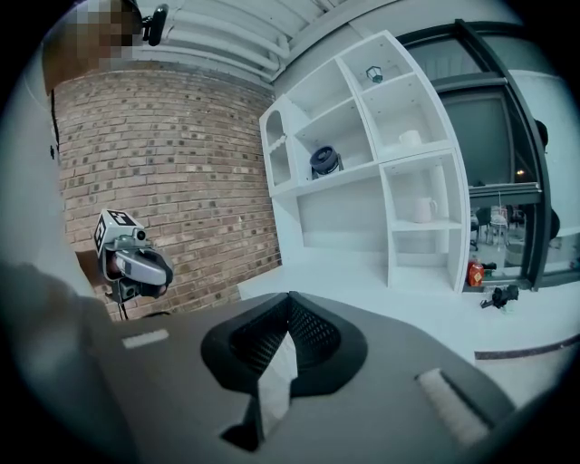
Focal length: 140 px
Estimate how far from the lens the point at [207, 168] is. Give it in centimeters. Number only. 77.2
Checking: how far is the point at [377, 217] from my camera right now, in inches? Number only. 29.0
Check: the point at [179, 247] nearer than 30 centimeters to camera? no
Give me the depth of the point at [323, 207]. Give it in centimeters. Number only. 98.5
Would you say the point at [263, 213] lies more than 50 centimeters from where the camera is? yes
